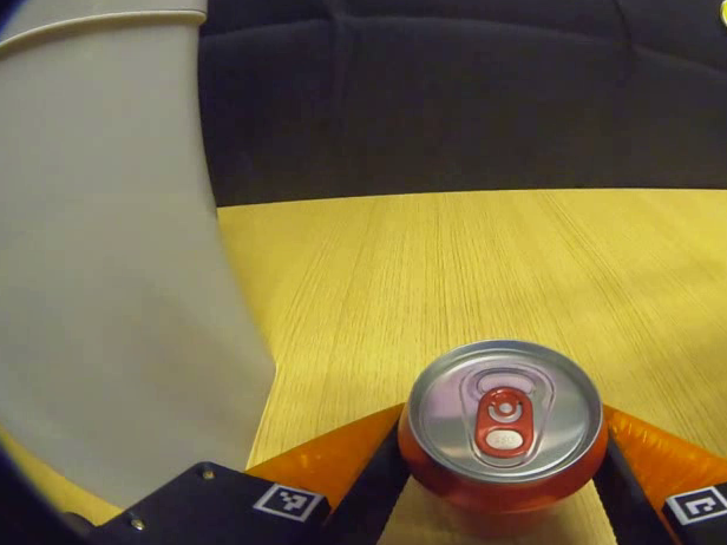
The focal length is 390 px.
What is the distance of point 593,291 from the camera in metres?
0.276

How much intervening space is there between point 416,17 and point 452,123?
0.148 metres

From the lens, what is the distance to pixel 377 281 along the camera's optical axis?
33.6 cm

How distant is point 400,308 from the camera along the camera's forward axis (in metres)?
0.303

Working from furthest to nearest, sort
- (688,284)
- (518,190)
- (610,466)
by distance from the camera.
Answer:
(518,190), (688,284), (610,466)

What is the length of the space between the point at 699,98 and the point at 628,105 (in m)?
0.117

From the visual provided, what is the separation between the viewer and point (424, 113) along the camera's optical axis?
38.7cm

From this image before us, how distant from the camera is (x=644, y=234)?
33.1cm

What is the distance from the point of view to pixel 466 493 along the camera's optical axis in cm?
8.6

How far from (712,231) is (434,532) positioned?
47.3cm

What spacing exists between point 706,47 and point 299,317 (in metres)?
0.581

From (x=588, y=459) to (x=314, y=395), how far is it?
189mm

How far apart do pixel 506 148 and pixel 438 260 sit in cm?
19.4

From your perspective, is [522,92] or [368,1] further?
[522,92]

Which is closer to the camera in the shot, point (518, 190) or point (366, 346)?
point (366, 346)

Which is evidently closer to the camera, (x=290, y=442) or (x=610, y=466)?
(x=610, y=466)

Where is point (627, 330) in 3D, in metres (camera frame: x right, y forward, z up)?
(0.194, 0.231, -0.055)

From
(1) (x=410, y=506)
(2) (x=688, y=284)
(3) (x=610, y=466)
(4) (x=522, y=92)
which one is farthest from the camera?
(4) (x=522, y=92)

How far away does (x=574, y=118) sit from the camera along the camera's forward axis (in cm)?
36.2

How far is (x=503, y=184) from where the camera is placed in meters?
0.447

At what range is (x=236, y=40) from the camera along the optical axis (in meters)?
0.334

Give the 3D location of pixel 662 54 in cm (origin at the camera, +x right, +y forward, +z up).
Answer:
(32.4, 26.7, 30.0)

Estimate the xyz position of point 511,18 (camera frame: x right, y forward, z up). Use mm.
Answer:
(126, 285, 300)
